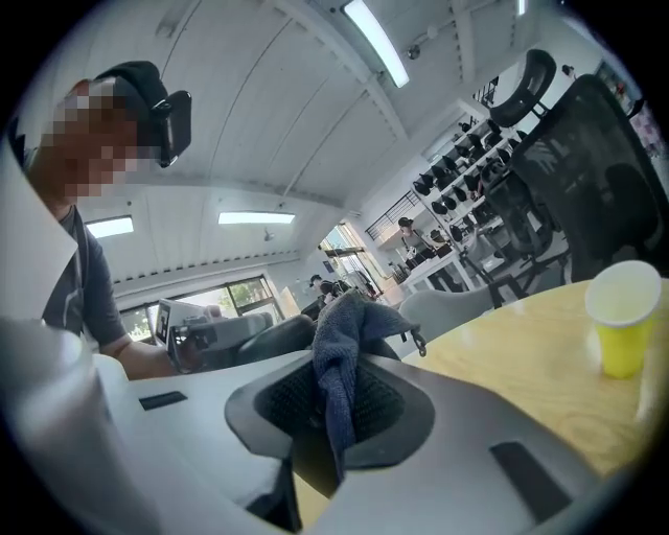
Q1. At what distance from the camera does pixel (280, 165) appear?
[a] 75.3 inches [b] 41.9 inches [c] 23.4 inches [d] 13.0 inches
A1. a

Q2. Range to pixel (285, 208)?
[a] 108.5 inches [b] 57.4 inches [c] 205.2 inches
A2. a

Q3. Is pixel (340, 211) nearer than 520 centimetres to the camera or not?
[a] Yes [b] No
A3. a

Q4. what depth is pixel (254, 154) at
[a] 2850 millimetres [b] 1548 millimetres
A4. b

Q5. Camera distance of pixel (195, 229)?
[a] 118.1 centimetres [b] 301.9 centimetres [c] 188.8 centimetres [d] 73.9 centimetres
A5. c

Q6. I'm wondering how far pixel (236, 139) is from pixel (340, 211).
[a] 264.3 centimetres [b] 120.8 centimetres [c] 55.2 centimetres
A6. a

